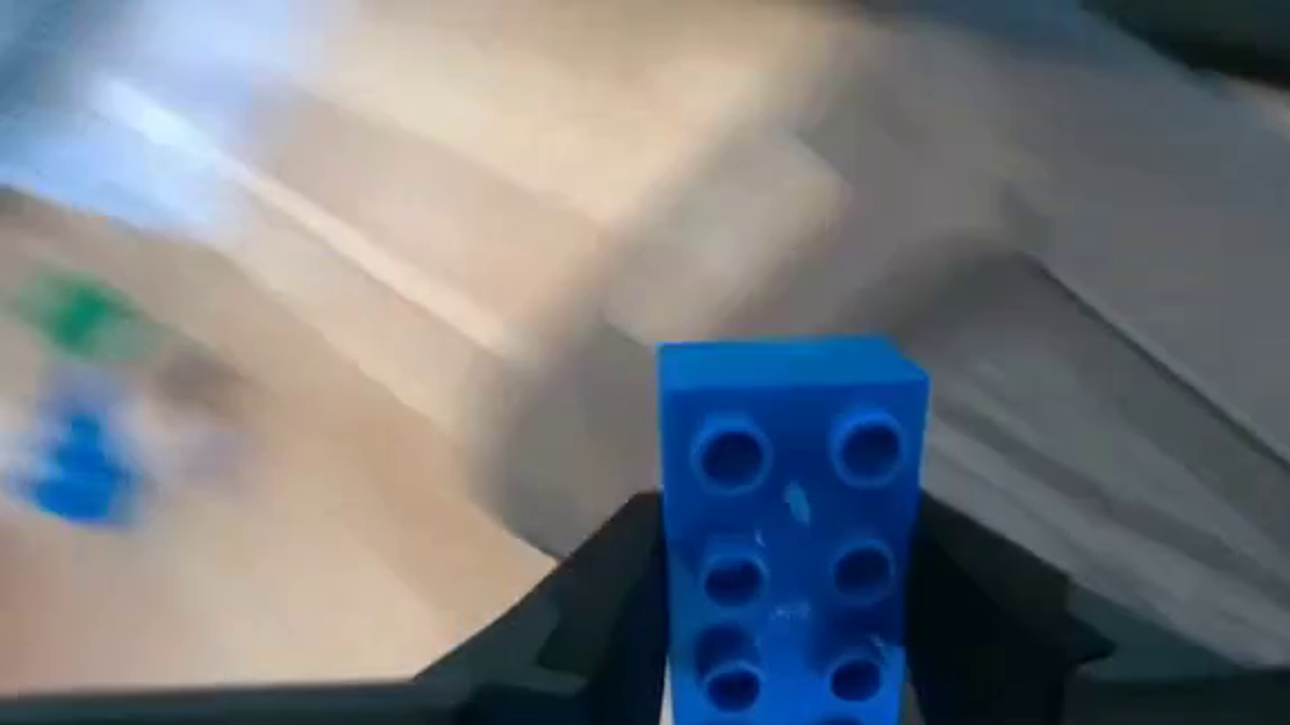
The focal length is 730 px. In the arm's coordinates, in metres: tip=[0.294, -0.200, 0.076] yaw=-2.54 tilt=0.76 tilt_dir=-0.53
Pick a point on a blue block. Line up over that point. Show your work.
Blue block: pixel (790, 562)
Going straight down, the gripper lands at: (783, 520)
Gap right in the picture ≈ 0.007 m
Gap up in the picture ≈ -0.008 m
Picture right, in the arm's axes = (cos(yaw), sin(yaw)) = (cos(-2.54), sin(-2.54)) = (-0.824, -0.566)
Picture up, in the arm's axes = (-sin(yaw), cos(yaw)) = (0.566, -0.824)
Move = gap right * picture right + gap up * picture up = 0.007 * (-0.824, -0.566) + (-0.008) * (0.566, -0.824) = (-0.010, 0.003) m
Goal = tip + move = (0.294, -0.200) + (-0.010, 0.003) = (0.284, -0.197) m
Length of the move = sqrt((-0.010)^2 + 0.003^2) = 0.010 m
Lined up before the move (within 0.02 m)? 0.010 < 0.02, so yes
